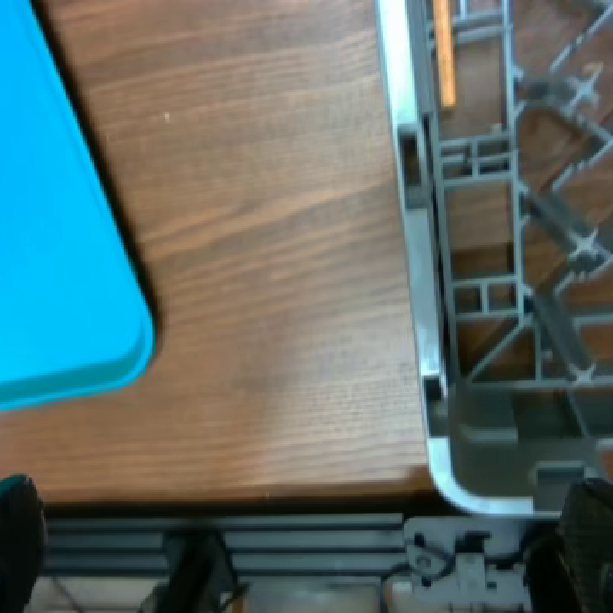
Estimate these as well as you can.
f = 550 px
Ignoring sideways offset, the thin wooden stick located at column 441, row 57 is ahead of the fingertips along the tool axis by 0.195 meters.
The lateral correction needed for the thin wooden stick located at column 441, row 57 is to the right.
